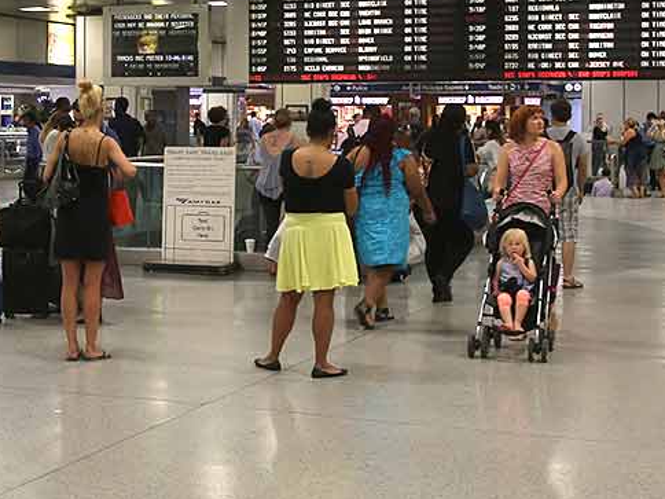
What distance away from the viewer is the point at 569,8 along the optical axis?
62.4 ft

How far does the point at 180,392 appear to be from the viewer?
8.13m

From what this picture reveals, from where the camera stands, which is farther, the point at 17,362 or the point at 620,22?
the point at 620,22

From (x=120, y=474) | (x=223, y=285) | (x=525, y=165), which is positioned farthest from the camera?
(x=223, y=285)

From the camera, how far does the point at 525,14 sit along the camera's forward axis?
756 inches

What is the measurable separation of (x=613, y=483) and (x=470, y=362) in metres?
3.14

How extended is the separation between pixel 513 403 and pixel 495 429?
724mm

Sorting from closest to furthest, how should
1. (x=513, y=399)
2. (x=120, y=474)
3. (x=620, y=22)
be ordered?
(x=120, y=474) < (x=513, y=399) < (x=620, y=22)

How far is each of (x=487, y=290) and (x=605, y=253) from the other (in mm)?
7673

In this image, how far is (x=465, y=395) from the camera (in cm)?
830

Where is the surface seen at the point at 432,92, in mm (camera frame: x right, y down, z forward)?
(2141, -3404, 33112)

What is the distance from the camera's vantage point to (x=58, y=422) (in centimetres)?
726

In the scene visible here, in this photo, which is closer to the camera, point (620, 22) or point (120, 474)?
point (120, 474)

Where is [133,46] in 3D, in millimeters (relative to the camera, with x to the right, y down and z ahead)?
(-2859, -2940, 21570)

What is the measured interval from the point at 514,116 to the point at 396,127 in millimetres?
1062

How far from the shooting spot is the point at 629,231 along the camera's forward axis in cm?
2048

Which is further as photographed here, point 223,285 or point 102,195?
point 223,285

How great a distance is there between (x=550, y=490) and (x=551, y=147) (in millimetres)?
4047

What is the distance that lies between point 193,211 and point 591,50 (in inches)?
267

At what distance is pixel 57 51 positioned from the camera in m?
36.6

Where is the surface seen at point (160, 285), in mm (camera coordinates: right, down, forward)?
(-1537, 321, 13410)

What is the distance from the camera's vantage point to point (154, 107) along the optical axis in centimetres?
2734

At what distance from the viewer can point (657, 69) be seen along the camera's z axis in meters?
18.9
